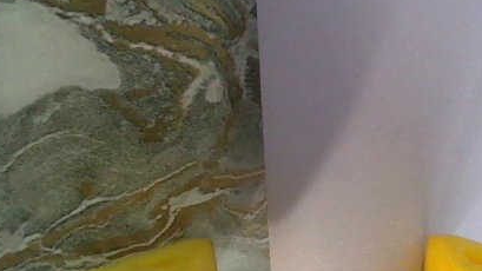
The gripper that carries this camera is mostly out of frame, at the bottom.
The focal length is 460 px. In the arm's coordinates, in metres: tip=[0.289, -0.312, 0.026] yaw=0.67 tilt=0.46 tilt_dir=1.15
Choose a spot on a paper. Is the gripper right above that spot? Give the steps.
Paper: at (423, 40)
Where the gripper would land: (303, 243)
Offset right in the image: about 0.026 m
Offset up in the image: about 0.044 m
Image right, in the arm's axes = (cos(yaw), sin(yaw)) = (cos(0.67), sin(0.67)) = (0.784, 0.621)
Image up, in the arm's axes = (-sin(yaw), cos(yaw)) = (-0.621, 0.784)
Move = offset right * image right + offset up * image up = 0.026 * (0.784, 0.621) + 0.044 * (-0.621, 0.784) = (-0.007, 0.051) m
Target = tip + move = (0.289, -0.312) + (-0.007, 0.051) = (0.282, -0.261) m
Distance to move = sqrt((-0.007)^2 + 0.051^2) = 0.051 m
Lined up (within 0.02 m)? 0.051 >= 0.02, so no
